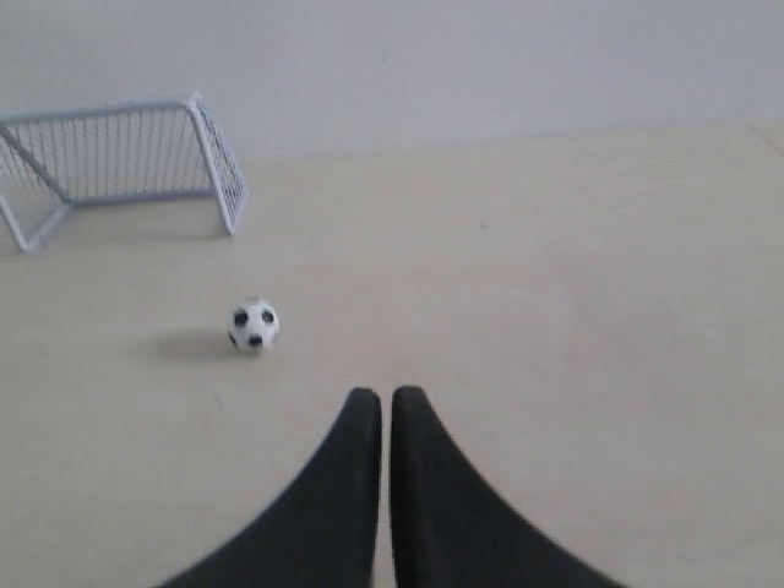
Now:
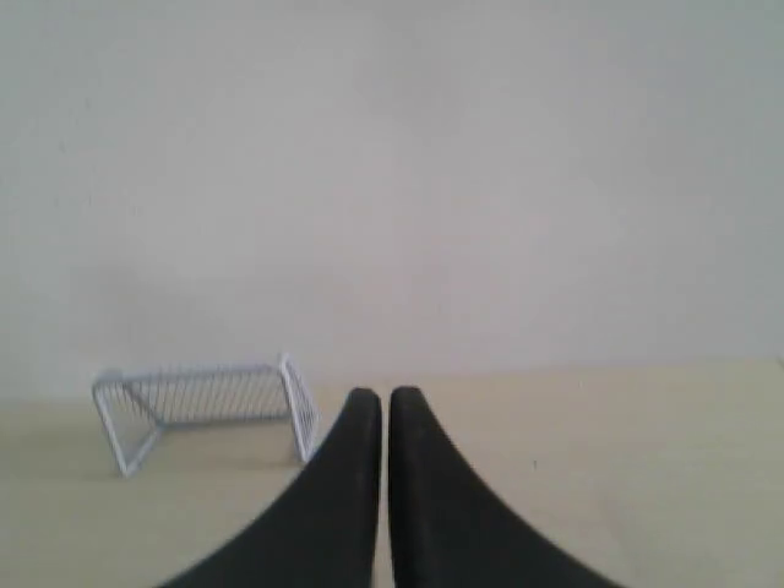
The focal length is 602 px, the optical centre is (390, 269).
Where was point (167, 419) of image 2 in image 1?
[74, 194]
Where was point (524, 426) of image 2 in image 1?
[474, 191]
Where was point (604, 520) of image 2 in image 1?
[555, 264]
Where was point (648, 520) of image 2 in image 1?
[602, 262]
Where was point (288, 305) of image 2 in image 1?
[205, 62]
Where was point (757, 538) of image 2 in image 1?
[718, 273]
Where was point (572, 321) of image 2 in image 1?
[533, 81]
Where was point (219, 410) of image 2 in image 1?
[135, 189]
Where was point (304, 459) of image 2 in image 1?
[230, 227]
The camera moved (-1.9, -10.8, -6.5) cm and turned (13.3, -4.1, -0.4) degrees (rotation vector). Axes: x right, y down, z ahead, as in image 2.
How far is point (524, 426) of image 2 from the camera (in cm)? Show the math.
Match in image 1: (474, 191)
Lens distortion: small
Without the rotation = (474, 191) rotated by (-13.3, 4.1, 0.4) degrees = (518, 332)
Shift in y = 332 − 426 = -94 px
Pixels from centre = 332 − 269 = 63 px
Depth = (focal length × move down − pixels from centre × move ahead) / shift = (602 × (-10.8) − 63 × (-6.5)) / (-94) = (-6501.6 − (-409.5)) / (-94) = -6092.1 / (-94) = 64.8 cm
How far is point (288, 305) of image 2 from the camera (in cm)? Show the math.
Match in image 1: (205, 62)
Lens distortion: small
Without the rotation = (205, 62) rotated by (-13.3, 4.1, 0.4) degrees = (260, 211)
Shift in y = 211 − 305 = -94 px
Pixels from centre = 211 − 269 = -58 px
Depth = (focal length × move down − pixels from centre × move ahead) / shift = (602 × (-10.8) − (-58) × (-6.5)) / (-94) = (-6501.6 − 377) / (-94) = -6878.6 / (-94) = 73.2 cm
